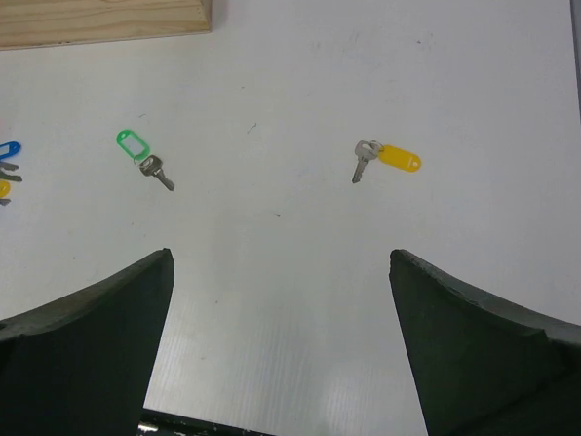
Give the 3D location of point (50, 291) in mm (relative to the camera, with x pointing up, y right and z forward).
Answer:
(-76, -249, 388)

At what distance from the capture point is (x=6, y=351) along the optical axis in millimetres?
60

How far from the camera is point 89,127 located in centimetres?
44.9

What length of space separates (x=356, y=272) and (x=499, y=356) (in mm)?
309

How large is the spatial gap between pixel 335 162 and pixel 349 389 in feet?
0.754

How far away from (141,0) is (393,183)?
36.2cm

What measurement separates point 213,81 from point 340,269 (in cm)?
27.5

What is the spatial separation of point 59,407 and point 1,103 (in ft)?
1.751

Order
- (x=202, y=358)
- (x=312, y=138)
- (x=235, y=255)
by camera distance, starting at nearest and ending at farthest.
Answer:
(x=202, y=358)
(x=235, y=255)
(x=312, y=138)

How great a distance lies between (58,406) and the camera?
7.4 cm

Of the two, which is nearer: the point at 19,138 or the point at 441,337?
the point at 441,337

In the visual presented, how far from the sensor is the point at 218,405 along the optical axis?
349 mm

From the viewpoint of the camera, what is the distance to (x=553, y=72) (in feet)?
1.466

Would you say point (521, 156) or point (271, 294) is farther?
point (521, 156)

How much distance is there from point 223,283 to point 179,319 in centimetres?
5.5

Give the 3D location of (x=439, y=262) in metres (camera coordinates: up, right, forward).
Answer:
(-0.045, 0.149, 0.382)

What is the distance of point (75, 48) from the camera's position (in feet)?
1.603

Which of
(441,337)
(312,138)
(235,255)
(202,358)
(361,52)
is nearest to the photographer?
(441,337)

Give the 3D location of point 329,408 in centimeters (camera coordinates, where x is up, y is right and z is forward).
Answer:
(-17.2, 3.5, 34.5)

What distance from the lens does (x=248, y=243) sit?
39.6cm

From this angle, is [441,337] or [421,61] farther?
[421,61]

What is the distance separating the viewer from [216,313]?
37.5cm

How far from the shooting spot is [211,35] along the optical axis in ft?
1.592
